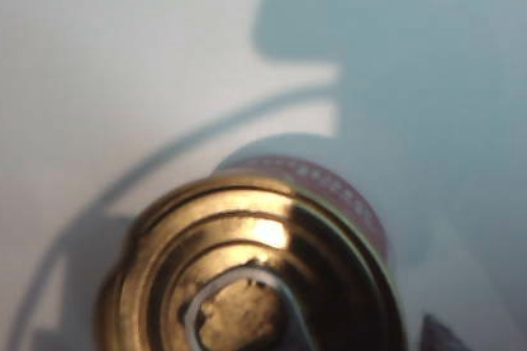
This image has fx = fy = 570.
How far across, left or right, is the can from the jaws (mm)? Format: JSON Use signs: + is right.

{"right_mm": 8}

